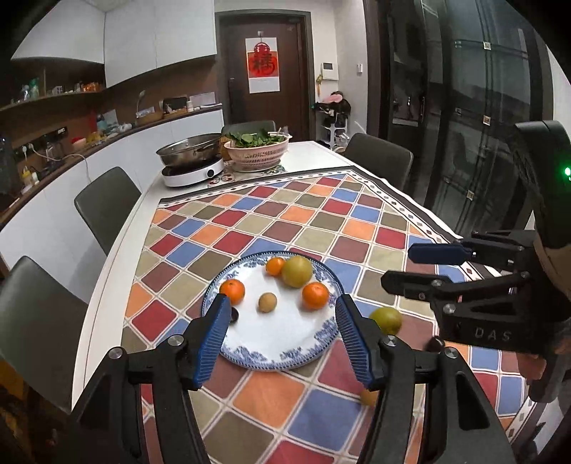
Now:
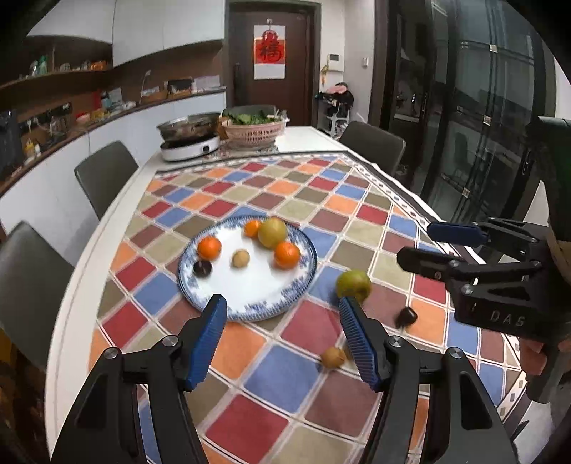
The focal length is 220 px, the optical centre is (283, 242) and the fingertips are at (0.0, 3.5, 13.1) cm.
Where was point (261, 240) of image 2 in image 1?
[285, 280]
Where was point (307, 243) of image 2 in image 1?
[333, 278]
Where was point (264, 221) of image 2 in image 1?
[286, 258]
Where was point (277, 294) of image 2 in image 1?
[310, 339]
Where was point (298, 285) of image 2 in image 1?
[330, 326]
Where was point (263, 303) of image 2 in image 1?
[298, 350]
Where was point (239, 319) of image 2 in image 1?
[276, 369]
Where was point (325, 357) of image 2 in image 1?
[363, 394]
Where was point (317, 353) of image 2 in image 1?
[355, 392]
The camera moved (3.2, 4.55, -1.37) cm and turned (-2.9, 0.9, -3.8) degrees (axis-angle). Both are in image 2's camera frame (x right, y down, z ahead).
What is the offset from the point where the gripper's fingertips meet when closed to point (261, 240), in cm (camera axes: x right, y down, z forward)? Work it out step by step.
In image 1: (285, 280)
Lens distortion: small
Without the rotation = (285, 280) rotated by (2.9, -0.9, 3.8) degrees = (279, 269)
Parallax in y = 269 - 240 = 29 px
Pixels from centre = 269 - 242 = 27 px
Depth = (focal length · move down - pixels from centre · move ahead) / parallax = (220 · 4.55 - 27 · (-1.37)) / 29 = (1001 - (-36.99)) / 29 = 1037.99 / 29 = 35.8 cm
Right of the camera = (x - centre x) · depth / focal length = (261 - 283) · 35.8 / 220 = -3.6 cm
Down from the camera = (y - centre y) · depth / focal length = (240 - 242) · 35.8 / 220 = -0.3 cm
Offset = (right, down, depth) - fingertips = (-3.6, -0.3, 35.8) - (0.0, 3.5, 13.1) = (-3.6, -3.8, 22.7) cm
If I closed now, would that point be between the fingertips? no
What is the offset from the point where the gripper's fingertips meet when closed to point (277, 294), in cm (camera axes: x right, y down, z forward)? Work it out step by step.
In image 1: (310, 339)
Lens distortion: too large to triangulate
Depth ≈ 29.2 cm
Right of the camera ≈ -0.8 cm
Down from the camera ≈ 7.1 cm
Offset = (right, down, depth) - fingertips = (-0.8, 7.1, 29.2) - (0.0, 3.5, 13.1) = (-0.8, 3.6, 16.1) cm
If I closed now, would that point be between the fingertips? no
